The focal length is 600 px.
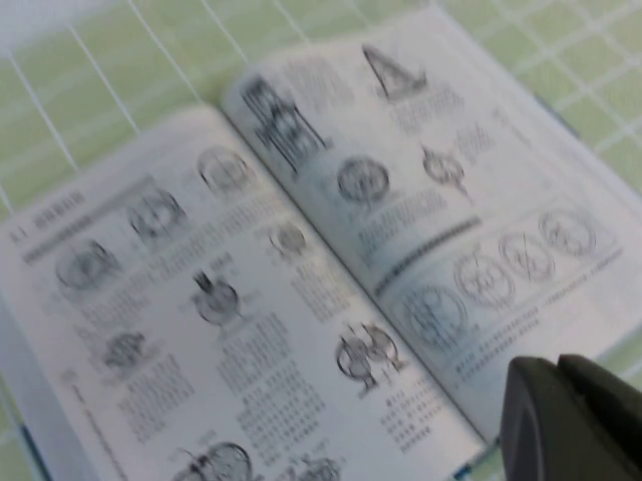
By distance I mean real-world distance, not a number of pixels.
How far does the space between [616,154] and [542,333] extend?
0.166 meters

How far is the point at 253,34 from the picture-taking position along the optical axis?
0.479 m

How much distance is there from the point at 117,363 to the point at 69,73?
0.244m

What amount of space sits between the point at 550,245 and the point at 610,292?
1.68 inches

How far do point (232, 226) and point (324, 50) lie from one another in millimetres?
163

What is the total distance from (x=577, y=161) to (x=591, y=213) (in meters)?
0.046

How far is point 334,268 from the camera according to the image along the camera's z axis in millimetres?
363

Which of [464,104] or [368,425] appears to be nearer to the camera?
[368,425]

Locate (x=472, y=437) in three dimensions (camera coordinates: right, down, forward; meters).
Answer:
(0.080, 0.099, 0.317)

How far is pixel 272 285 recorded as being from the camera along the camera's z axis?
352mm

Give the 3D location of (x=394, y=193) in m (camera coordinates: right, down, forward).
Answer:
(0.047, -0.033, 0.372)

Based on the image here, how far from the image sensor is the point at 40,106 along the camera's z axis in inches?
17.78

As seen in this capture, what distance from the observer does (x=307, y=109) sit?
1.314 feet

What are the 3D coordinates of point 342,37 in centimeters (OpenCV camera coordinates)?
(1.9, -16.4, 47.4)

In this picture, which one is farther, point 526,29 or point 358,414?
point 526,29

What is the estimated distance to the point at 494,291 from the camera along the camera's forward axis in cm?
34.2

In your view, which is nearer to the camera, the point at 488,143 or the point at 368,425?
the point at 368,425

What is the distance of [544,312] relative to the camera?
1.115ft

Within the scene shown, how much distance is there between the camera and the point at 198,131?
0.403 m

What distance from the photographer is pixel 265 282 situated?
1.160ft

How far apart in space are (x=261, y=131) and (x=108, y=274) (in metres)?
0.134
